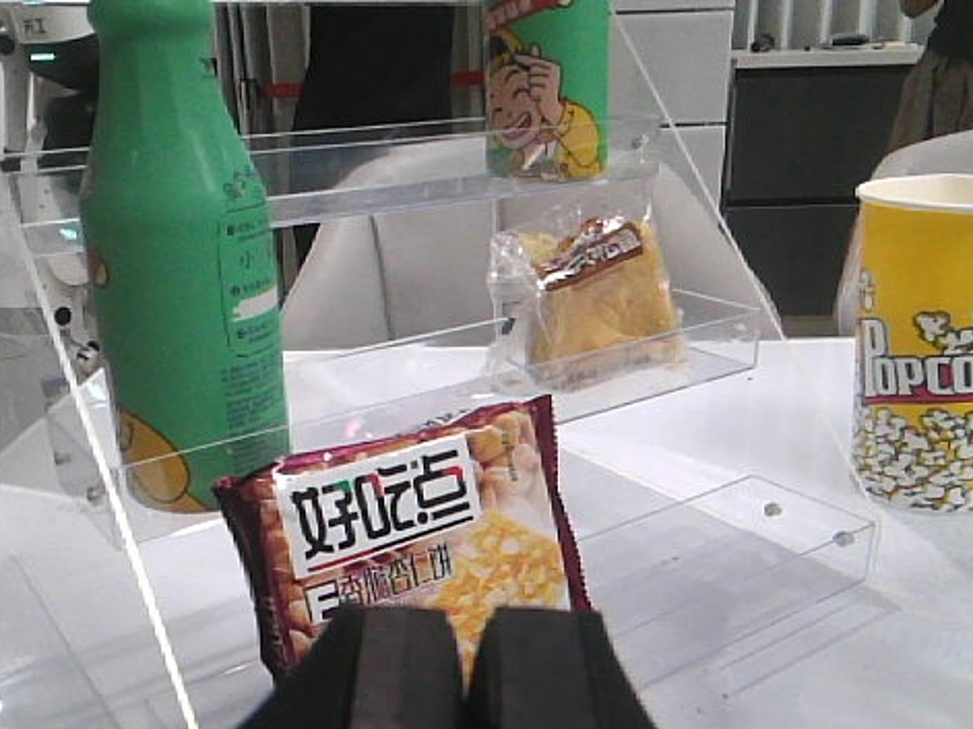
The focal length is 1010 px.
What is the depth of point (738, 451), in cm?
69.0
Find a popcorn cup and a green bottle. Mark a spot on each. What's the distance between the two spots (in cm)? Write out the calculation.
Popcorn cup: pixel (938, 383), depth ≈ 55.6 cm
Green bottle: pixel (172, 201), depth ≈ 34.1 cm
Gap in the image plane ≈ 35.9 cm
Depth gap = 55.6 - 34.1 = 21.5 cm
Total distance = √(gap in the image plane² + depth gap²) = √(35.9² + 21.5²) = 41.8 cm
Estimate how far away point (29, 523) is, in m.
0.62
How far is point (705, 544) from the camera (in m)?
0.56
